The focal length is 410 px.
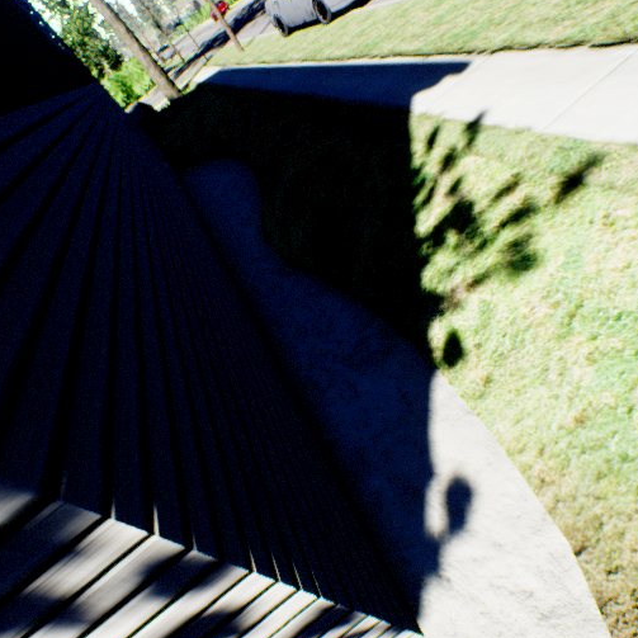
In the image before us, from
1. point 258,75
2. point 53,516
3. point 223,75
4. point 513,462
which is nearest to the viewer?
point 53,516

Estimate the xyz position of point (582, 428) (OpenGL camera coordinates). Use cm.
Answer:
(169, -70, -265)

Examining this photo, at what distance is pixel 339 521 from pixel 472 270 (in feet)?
7.60

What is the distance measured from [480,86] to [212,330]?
3946 millimetres

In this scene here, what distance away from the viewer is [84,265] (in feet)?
7.04

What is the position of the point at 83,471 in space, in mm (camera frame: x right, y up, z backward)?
(-686, -440, -1178)

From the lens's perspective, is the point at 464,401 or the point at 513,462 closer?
the point at 513,462

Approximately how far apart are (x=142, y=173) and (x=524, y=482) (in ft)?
21.6

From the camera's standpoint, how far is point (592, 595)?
241 cm

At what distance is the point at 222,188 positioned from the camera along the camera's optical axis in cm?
1067

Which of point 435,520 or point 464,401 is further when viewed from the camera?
point 464,401

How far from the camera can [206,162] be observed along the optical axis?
1328 cm

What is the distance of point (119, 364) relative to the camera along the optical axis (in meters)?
1.76

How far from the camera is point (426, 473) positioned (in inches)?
131

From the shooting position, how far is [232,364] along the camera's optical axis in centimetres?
325

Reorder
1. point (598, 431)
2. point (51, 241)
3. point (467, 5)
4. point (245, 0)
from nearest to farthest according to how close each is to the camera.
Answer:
point (51, 241), point (598, 431), point (467, 5), point (245, 0)

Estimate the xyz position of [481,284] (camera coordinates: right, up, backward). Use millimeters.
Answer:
(1383, 297, -3490)

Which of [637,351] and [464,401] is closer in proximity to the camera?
[637,351]

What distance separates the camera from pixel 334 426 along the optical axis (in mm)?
4078

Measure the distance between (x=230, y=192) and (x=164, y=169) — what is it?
183 cm

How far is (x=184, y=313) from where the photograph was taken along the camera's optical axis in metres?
3.09

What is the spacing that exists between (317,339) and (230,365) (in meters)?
1.96

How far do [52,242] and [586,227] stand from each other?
3.42 meters
